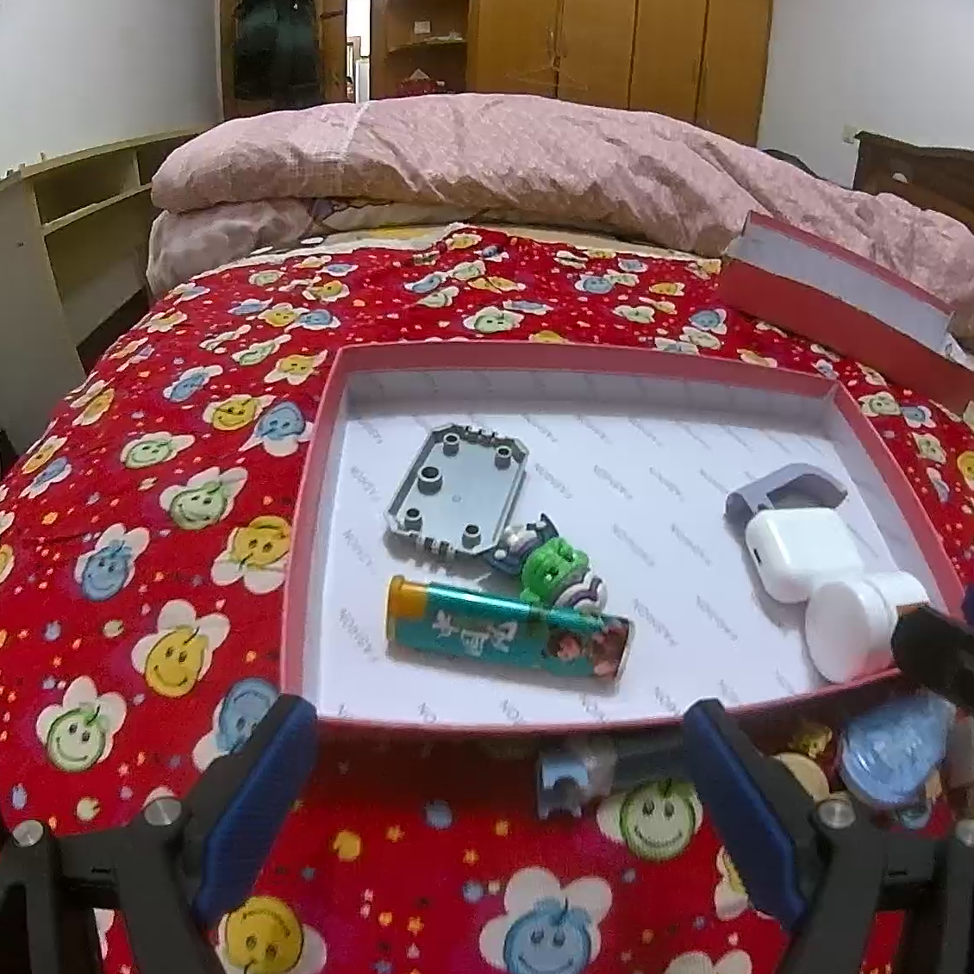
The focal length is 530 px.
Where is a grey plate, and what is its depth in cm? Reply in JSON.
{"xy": [453, 502], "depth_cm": 21.2}
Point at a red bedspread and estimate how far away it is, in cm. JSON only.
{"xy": [132, 549], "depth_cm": 19.0}
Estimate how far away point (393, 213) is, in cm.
60.1
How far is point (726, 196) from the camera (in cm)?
60.1
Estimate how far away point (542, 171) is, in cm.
57.4
